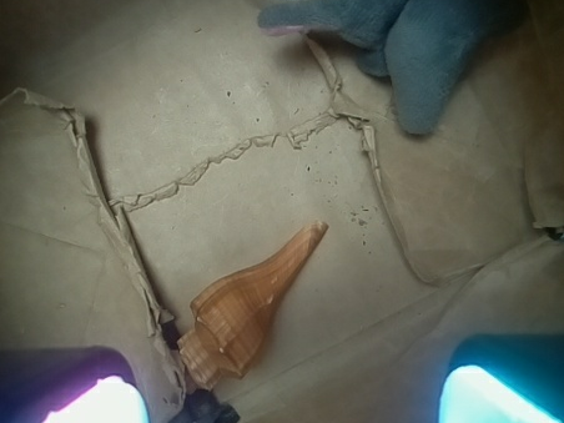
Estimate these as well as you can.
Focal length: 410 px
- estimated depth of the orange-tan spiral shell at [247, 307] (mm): 163
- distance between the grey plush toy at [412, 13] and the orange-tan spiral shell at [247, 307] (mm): 123
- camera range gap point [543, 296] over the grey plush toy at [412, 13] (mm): 31
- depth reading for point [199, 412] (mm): 168
